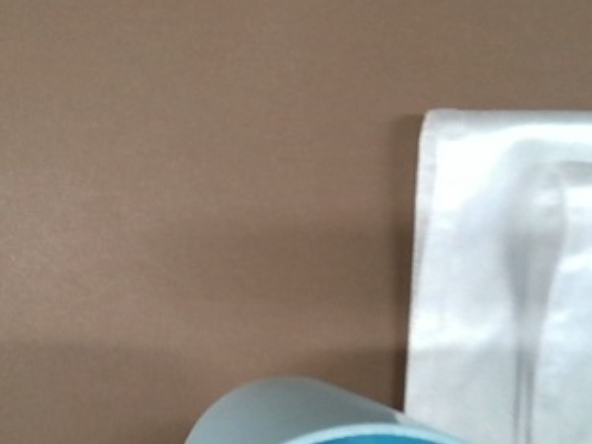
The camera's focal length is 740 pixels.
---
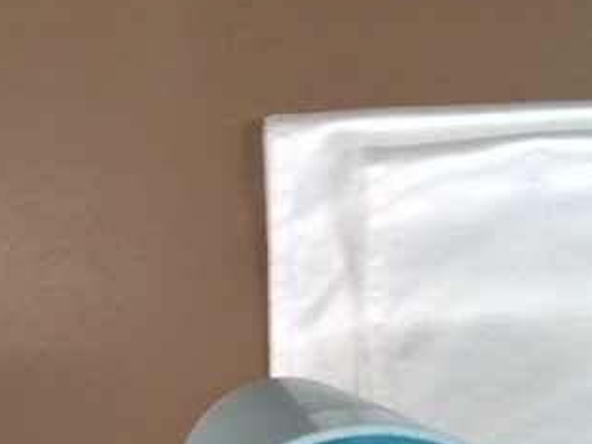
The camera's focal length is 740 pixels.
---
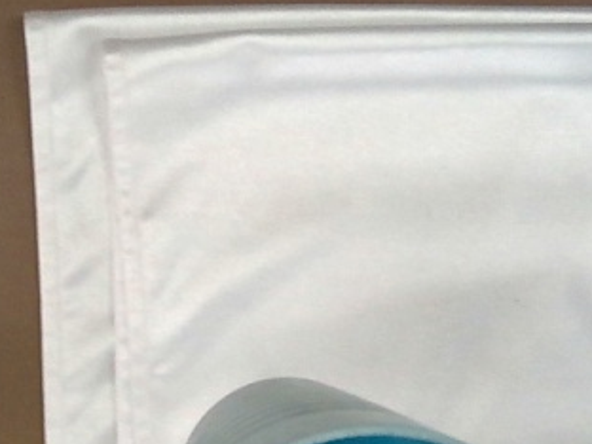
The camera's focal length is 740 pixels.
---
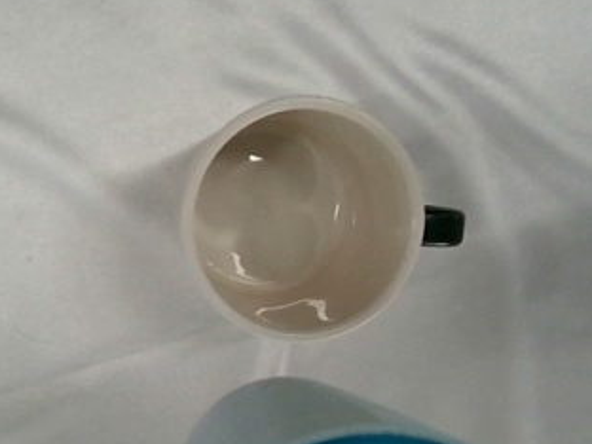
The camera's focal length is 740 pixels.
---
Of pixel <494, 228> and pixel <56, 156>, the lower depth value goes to pixel <56, 156>.
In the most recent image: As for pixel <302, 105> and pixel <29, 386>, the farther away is pixel <29, 386>.
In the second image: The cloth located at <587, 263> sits 36.0 centimeters from the camera.
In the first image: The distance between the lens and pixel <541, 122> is 26.5 centimeters.
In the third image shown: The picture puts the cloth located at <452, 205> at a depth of 45.6 centimeters.
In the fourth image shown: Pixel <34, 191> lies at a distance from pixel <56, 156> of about 1.9 centimeters.
